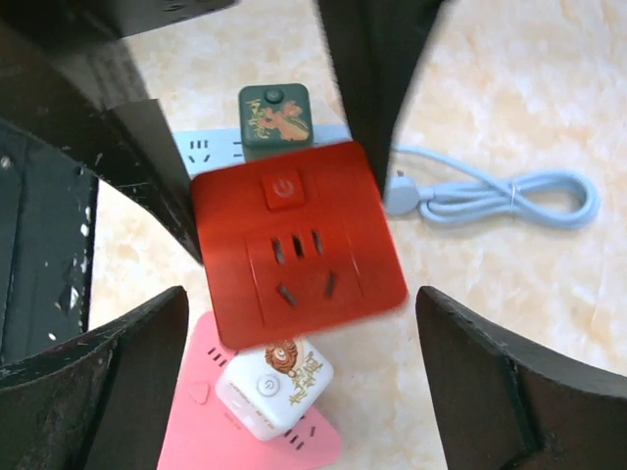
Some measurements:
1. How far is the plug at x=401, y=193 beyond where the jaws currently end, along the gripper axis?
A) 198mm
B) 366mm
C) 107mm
A
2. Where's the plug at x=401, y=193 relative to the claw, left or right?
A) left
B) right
B
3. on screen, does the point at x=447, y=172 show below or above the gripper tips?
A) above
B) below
A
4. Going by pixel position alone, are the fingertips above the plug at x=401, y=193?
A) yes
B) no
B
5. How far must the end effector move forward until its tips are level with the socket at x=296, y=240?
6mm.
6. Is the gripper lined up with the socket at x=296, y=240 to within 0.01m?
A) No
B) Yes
A
